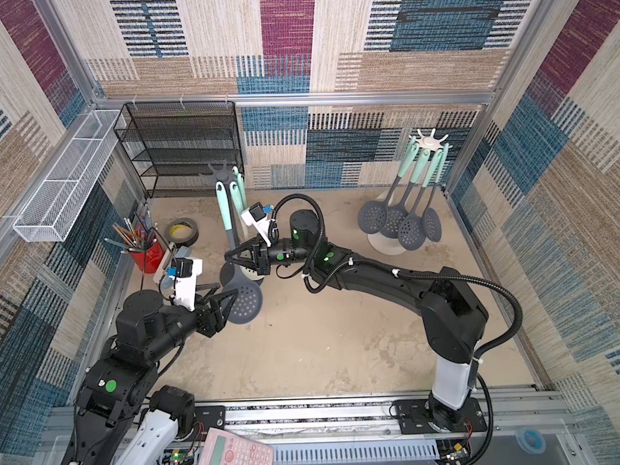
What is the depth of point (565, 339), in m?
0.761
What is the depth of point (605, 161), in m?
0.648
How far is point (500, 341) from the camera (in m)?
0.493
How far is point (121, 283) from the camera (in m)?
1.015
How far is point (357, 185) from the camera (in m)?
1.269
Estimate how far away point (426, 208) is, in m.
0.901
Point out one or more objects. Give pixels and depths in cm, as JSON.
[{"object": "grey skimmer", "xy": [372, 215], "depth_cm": 97.3}, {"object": "grey skimmer", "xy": [431, 223], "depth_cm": 95.5}, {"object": "grey skimmer", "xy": [412, 231], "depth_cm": 93.5}, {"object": "grey skimmer", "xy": [395, 213], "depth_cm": 95.7}, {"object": "white wire mesh basket", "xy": [52, 212], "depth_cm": 71.9}, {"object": "black tape roll", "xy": [181, 231], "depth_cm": 111.4}]
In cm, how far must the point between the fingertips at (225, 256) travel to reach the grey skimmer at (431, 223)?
62.3
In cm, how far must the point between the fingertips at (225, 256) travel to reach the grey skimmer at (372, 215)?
48.4
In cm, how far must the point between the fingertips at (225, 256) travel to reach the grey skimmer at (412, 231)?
55.4
